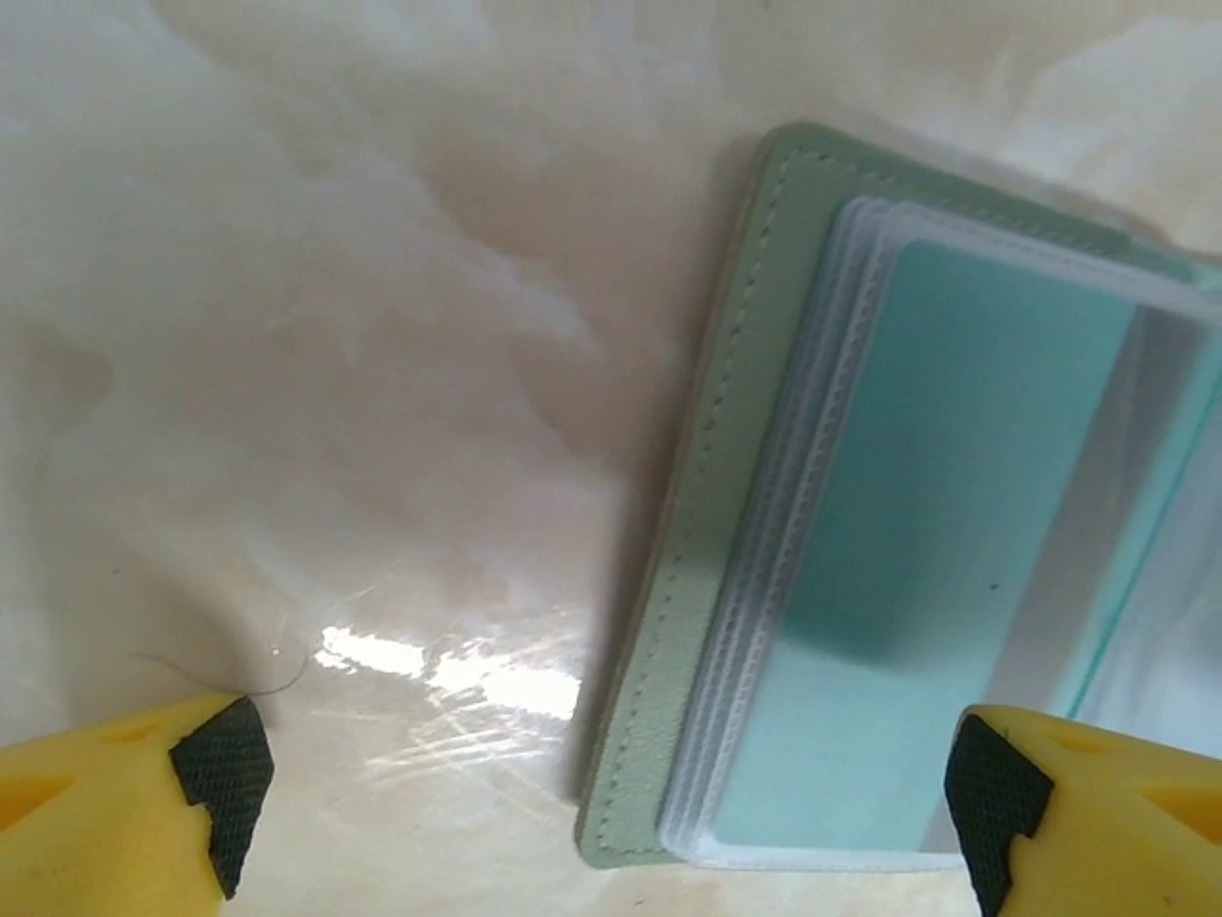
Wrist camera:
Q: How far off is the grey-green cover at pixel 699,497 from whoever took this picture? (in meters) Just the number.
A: 0.102
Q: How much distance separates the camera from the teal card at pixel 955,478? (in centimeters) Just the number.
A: 10.2
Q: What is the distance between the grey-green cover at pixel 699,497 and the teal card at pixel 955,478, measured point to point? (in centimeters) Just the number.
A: 3.5
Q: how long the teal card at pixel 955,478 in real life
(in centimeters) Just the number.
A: 9.1
